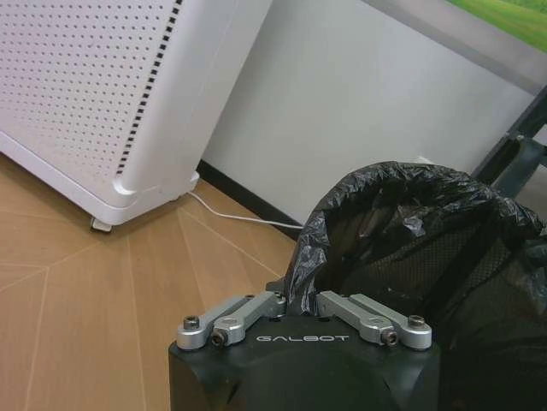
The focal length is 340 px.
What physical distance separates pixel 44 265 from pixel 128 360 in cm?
23.1

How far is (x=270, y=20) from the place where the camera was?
952 millimetres

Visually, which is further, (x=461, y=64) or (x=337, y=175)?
(x=337, y=175)

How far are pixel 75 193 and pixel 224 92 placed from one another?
1.231ft

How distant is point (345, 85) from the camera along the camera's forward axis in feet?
3.100

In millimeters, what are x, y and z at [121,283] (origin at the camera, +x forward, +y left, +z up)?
(634, 290, -138)

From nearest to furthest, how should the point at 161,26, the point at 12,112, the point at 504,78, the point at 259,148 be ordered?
the point at 161,26 < the point at 12,112 < the point at 504,78 < the point at 259,148

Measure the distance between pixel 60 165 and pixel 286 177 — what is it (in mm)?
623

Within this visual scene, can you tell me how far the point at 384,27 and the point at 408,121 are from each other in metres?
0.251

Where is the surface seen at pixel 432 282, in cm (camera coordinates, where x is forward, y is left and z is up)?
(26.3, -12.4, -5.6)

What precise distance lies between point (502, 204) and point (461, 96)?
76.8 cm

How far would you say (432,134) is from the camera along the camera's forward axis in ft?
3.000

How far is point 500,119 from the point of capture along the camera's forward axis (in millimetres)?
858

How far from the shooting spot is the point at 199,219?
948 mm

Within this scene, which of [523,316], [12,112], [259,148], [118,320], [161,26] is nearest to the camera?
[523,316]

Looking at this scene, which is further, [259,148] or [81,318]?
[259,148]

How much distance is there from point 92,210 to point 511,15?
103.7cm

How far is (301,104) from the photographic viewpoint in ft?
3.266

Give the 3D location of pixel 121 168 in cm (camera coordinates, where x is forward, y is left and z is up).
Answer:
(61.6, 28.2, 7.8)

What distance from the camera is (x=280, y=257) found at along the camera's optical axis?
0.994m

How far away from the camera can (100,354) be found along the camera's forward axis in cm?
50.7

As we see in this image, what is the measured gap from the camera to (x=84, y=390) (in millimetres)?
456
